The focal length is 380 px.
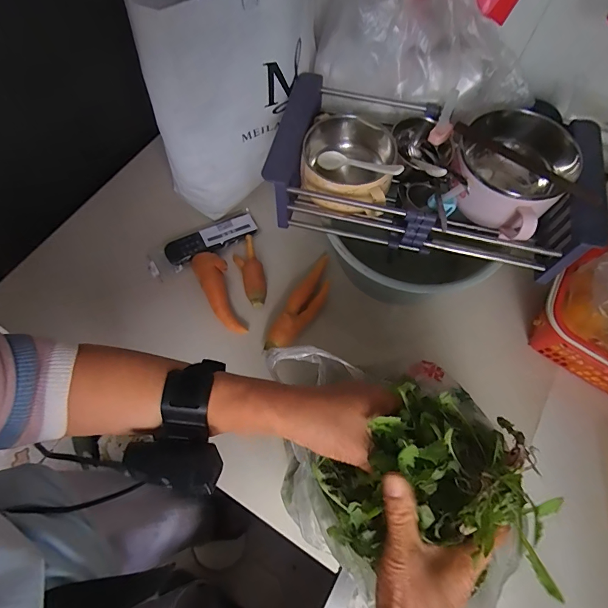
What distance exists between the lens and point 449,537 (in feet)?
0.909

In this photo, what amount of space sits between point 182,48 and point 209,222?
30.0cm

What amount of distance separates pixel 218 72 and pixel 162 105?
74mm

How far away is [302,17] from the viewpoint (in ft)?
1.426

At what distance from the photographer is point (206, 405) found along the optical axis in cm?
29.3

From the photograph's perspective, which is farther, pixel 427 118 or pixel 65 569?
pixel 427 118

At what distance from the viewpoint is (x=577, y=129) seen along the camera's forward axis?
18.57 inches

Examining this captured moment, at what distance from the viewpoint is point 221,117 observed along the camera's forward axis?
0.488 metres

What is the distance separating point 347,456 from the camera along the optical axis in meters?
0.301

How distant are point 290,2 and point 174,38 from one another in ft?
0.463

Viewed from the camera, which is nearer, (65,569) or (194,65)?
(65,569)

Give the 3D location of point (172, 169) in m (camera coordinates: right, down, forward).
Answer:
(-0.191, -0.196, 0.552)

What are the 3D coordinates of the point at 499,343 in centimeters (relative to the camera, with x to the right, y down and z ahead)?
(29.8, 6.0, 57.6)

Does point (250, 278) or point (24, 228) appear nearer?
point (250, 278)

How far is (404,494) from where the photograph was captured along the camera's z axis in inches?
10.54

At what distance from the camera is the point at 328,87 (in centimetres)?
52.8

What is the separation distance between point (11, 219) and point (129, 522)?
20.97 inches

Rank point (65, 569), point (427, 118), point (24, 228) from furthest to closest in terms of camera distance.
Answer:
point (24, 228), point (427, 118), point (65, 569)

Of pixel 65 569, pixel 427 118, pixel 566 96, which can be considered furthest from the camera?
pixel 566 96

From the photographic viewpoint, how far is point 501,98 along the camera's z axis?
51.1 centimetres

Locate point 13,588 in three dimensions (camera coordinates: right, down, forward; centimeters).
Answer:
(-17.6, 17.3, 23.0)

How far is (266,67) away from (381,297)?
1.154 ft

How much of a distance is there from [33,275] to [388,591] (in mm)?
674
